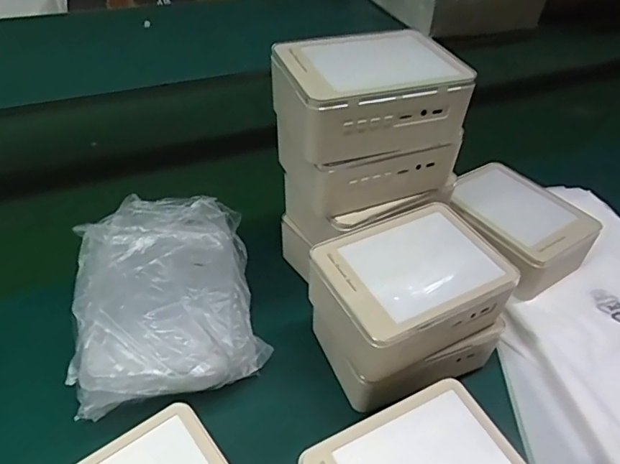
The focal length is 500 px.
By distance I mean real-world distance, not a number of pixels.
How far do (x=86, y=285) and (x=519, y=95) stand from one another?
871mm

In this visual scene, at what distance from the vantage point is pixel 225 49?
117.7 centimetres

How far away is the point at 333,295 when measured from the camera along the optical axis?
0.374m

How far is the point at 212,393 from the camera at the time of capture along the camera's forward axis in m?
0.418

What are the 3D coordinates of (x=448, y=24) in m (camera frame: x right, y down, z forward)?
(0.293, -0.440, 1.051)

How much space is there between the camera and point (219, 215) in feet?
1.545

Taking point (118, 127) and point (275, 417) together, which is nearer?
point (275, 417)

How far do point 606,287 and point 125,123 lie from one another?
2.045 ft

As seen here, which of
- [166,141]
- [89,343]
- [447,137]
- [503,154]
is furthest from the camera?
[503,154]

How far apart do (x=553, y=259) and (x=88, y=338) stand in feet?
1.328

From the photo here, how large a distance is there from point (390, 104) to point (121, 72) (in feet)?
2.834

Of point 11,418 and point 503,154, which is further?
point 503,154

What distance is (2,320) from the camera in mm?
584

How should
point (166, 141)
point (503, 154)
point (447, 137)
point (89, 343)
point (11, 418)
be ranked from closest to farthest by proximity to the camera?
point (89, 343) < point (447, 137) < point (11, 418) < point (166, 141) < point (503, 154)

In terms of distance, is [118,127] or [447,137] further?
[118,127]

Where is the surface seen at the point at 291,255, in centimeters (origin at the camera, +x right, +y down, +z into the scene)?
(-1.9, 2.4, 51.5)

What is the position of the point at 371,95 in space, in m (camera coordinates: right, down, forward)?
(0.044, -0.097, 0.353)

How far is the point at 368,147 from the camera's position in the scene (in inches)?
15.32

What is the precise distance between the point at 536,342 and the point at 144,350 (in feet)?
1.130

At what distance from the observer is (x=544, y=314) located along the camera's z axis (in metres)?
0.477

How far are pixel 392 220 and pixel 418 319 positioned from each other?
0.338 ft

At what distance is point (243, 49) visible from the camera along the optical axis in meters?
1.188

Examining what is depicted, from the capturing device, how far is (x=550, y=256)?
0.458 meters
